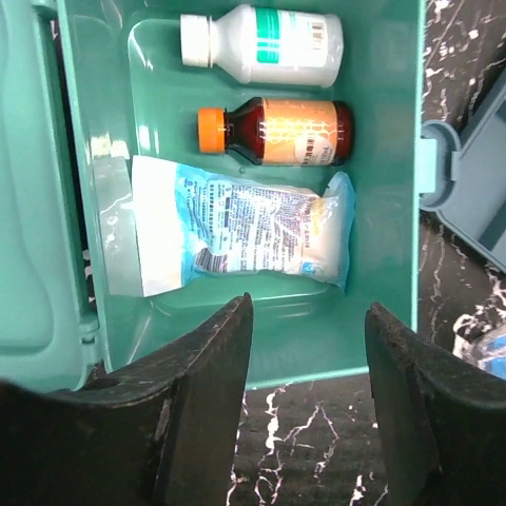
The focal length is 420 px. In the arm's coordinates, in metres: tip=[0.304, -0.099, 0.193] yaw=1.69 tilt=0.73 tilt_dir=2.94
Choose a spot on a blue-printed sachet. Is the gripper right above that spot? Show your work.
Blue-printed sachet: pixel (246, 227)
Going straight down, the gripper lands at: (252, 244)
Offset right in the image ≈ -0.005 m
Offset up in the image ≈ 0.013 m
Image right, in the arm's axes = (cos(yaw), sin(yaw)) = (cos(1.69), sin(1.69)) = (-0.119, 0.993)
Image up, in the arm's axes = (-sin(yaw), cos(yaw)) = (-0.993, -0.119)
Move = offset right · image right + offset up · image up = -0.005 · (-0.119, 0.993) + 0.013 · (-0.993, -0.119) = (-0.012, -0.007) m
New position = tip + move = (0.304, -0.099) + (-0.012, -0.007) = (0.292, -0.106) m
Distance to move = √((-0.012)² + (-0.007)²) = 0.014 m
Lined up (within 0.02 m)? 0.014 < 0.02, so yes
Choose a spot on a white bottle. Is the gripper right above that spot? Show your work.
White bottle: pixel (261, 44)
Going straight down, the gripper lands at: (252, 244)
Offset right in the image ≈ 0.005 m
Offset up in the image ≈ 0.126 m
Image right, in the arm's axes = (cos(yaw), sin(yaw)) = (cos(1.69), sin(1.69)) = (-0.119, 0.993)
Image up, in the arm's axes = (-sin(yaw), cos(yaw)) = (-0.993, -0.119)
Move = offset right · image right + offset up · image up = 0.005 · (-0.119, 0.993) + 0.126 · (-0.993, -0.119) = (-0.126, -0.010) m
New position = tip + move = (0.304, -0.099) + (-0.126, -0.010) = (0.178, -0.109) m
Distance to move = √((-0.126)² + (-0.010)²) = 0.126 m
Lined up (within 0.02 m)? 0.126 ≥ 0.02, so no
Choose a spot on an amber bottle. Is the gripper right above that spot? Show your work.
Amber bottle: pixel (277, 130)
Going straight down, the gripper lands at: (252, 244)
Offset right in the image ≈ 0.014 m
Offset up in the image ≈ 0.076 m
Image right, in the arm's axes = (cos(yaw), sin(yaw)) = (cos(1.69), sin(1.69)) = (-0.119, 0.993)
Image up, in the arm's axes = (-sin(yaw), cos(yaw)) = (-0.993, -0.119)
Move = offset right · image right + offset up · image up = 0.014 · (-0.119, 0.993) + 0.076 · (-0.993, -0.119) = (-0.077, 0.005) m
New position = tip + move = (0.304, -0.099) + (-0.077, 0.005) = (0.227, -0.094) m
Distance to move = √((-0.077)² + 0.005²) = 0.077 m
Lined up (within 0.02 m)? 0.077 ≥ 0.02, so no
